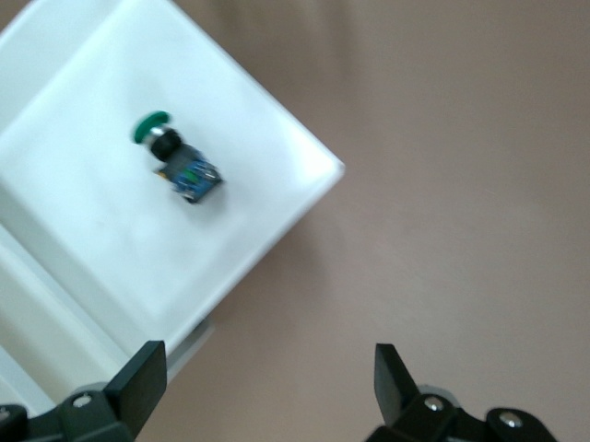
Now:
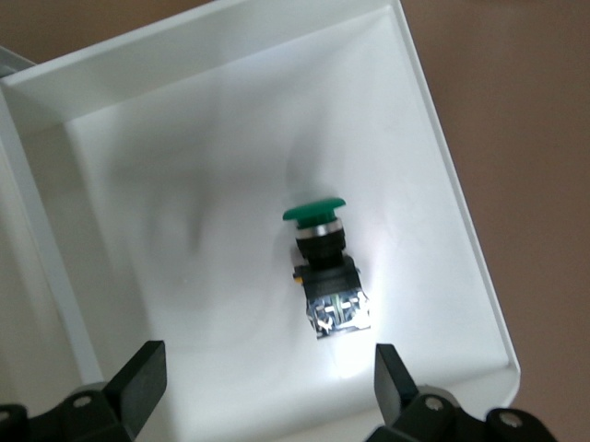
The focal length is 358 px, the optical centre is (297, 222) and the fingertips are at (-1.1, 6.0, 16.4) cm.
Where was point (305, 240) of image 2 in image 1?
[152, 146]
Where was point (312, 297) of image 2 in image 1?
[173, 179]
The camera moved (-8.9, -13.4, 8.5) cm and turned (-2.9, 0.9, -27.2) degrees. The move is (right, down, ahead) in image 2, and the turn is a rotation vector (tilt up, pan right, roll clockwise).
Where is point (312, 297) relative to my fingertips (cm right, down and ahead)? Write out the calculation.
In image 1: (173, 179)
Lens distortion: small
Corrected for the turn = (173, 179) rotated by (2.9, -0.9, 27.2) degrees = (204, 107)
Parallax in y = 107 - 297 = -190 px
Pixels from centre = 107 - 222 = -115 px
Depth = (focal length * move down - pixels from centre * move ahead) / parallax = (358 * (-13.4) - (-115) * 8.5) / (-190) = (-4797.2 - (-977.5)) / (-190) = -3819.7 / (-190) = 20.1 cm
Right of the camera = (x - centre x) * depth / focal length = (312 - 297) * 20.1 / 358 = 0.8 cm
Down from the camera = (y - centre y) * depth / focal length = (297 - 222) * 20.1 / 358 = 4.2 cm
From the fingertips = (right, down, depth) - fingertips = (0.8, 4.2, 20.1) - (-1.1, 6.0, 16.4) = (1.9, -1.8, 3.7) cm
Would closing now pinch that exact spot? no
